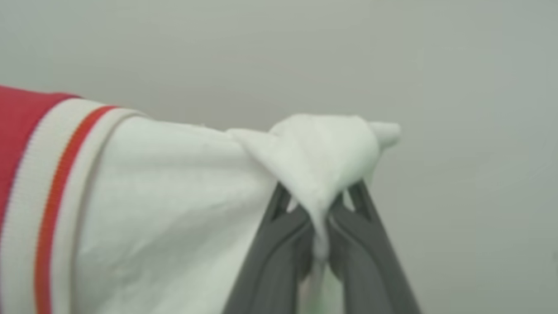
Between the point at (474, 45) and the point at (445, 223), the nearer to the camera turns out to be the point at (474, 45).
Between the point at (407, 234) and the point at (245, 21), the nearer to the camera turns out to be the point at (245, 21).
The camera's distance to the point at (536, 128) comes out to 44 centimeters.
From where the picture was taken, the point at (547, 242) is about 50 centimeters away.
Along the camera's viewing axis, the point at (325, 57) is 46 centimeters out.
